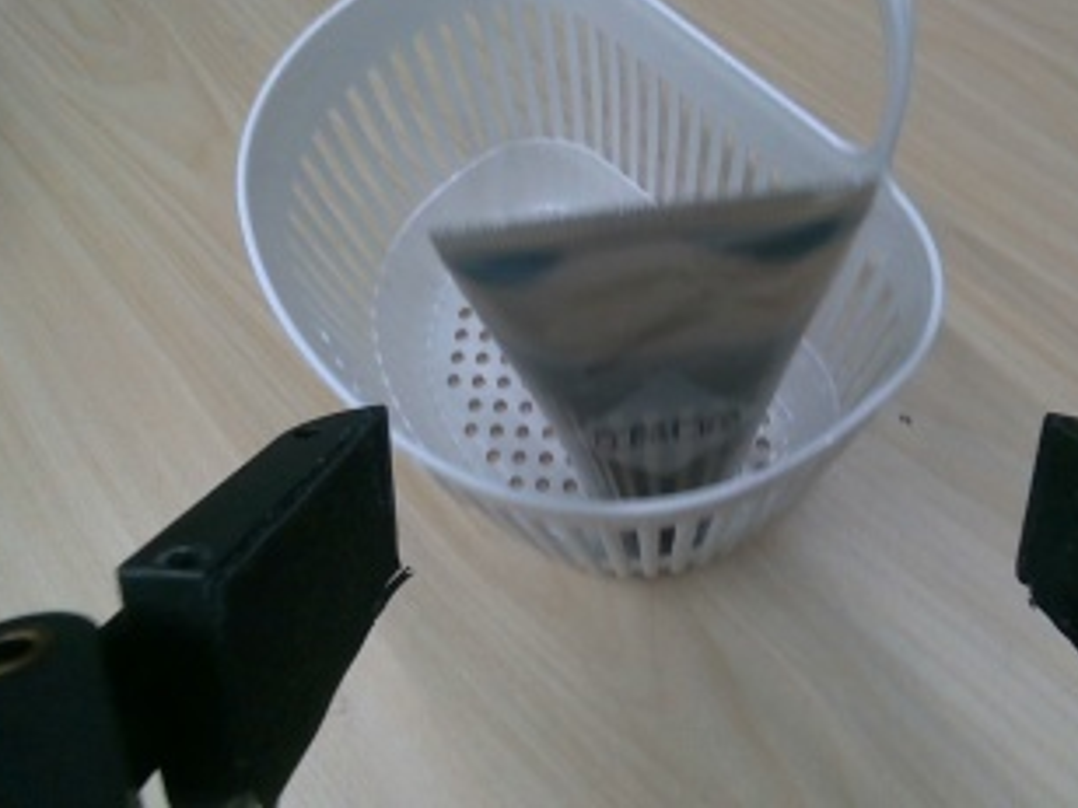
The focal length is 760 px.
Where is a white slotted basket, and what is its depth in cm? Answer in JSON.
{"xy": [488, 92], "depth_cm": 23.3}
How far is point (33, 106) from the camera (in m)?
0.313
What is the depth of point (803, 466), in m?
0.142
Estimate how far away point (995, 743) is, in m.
0.207
